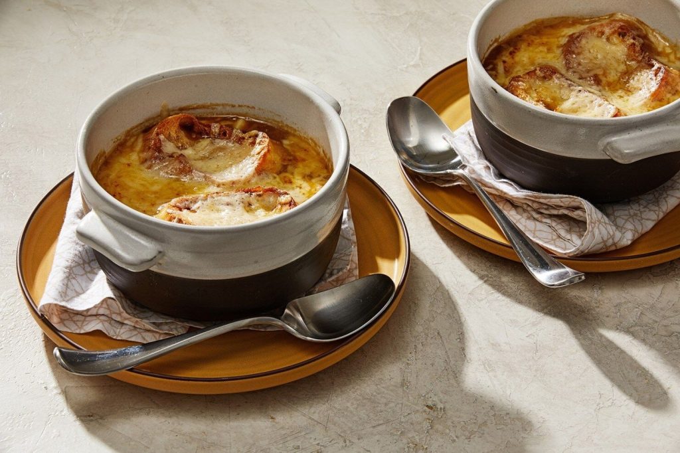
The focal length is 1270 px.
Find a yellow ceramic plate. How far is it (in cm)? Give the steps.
Pixel: (237, 346)
Opposite edges: (33, 316), (400, 297)
Size in pixels = √((400 - 33)² + (316 - 297)²) = 367 px
True size ≈ 19.0 cm
Distance = focal length × true size / size in pixels = 1270 × 19.0 / 367 = 65.7 cm
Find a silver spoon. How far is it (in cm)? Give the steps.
Pixel: (293, 319)
Opposite edges: (62, 366), (392, 298)
Size in pixels = √((392 - 62)² + (366 - 298)²) = 337 px
True size ≈ 17.4 cm
Distance = focal length × true size / size in pixels = 1270 × 17.4 / 337 = 65.6 cm
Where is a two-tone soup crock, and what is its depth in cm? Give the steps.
Pixel: (214, 250)
Opposite edges: (121, 291), (326, 93)
Size in pixels = √((326 - 121)² + (291 - 93)²) = 285 px
True size ≈ 14.5 cm
Distance = focal length × true size / size in pixels = 1270 × 14.5 / 285 = 64.6 cm
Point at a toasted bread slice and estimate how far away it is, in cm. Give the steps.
Pixel: (226, 206)
Opposite edges: (156, 215), (294, 201)
Size in pixels = √((294 - 156)² + (215 - 201)²) = 139 px
True size ≈ 7.2 cm
Distance = focal length × true size / size in pixels = 1270 × 7.2 / 139 = 65.8 cm
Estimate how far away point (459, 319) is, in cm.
70.9
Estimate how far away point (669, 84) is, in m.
0.765
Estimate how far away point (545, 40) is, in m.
0.818
